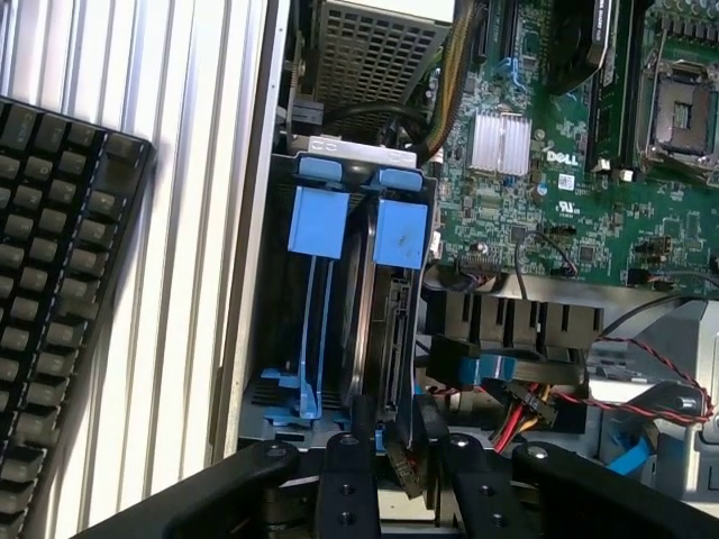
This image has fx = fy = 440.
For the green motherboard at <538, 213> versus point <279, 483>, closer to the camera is point <279, 483>.
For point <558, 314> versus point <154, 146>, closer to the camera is point <558, 314>.
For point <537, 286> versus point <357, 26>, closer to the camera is point <357, 26>.
